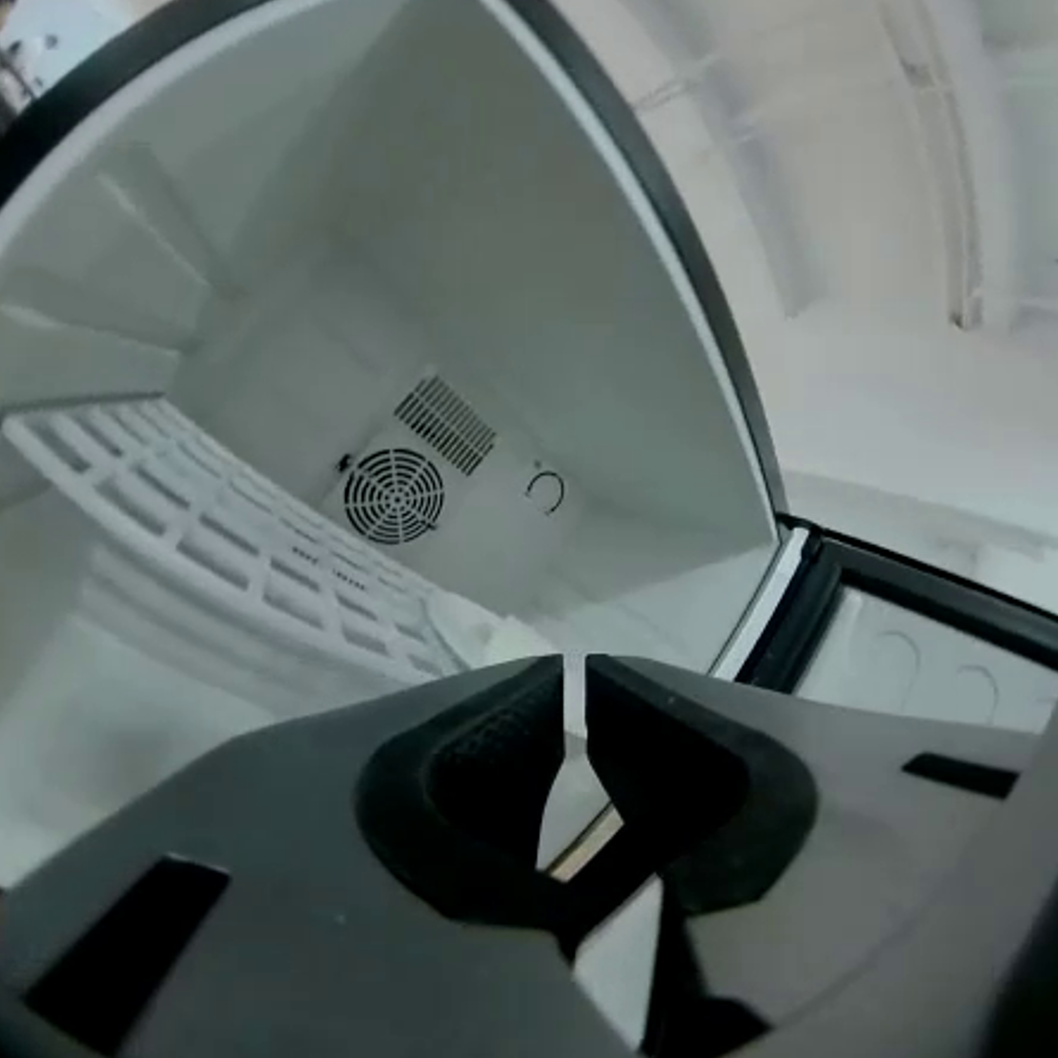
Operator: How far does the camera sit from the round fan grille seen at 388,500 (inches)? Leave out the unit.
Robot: 10.5
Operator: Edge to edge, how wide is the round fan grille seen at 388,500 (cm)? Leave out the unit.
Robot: 8.0
